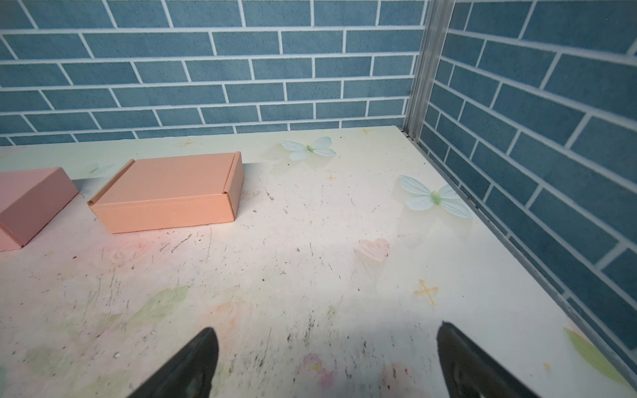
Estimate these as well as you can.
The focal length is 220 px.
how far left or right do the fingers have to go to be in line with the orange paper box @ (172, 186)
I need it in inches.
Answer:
7.4 inches left
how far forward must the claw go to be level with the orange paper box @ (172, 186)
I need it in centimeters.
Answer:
20.4 centimeters
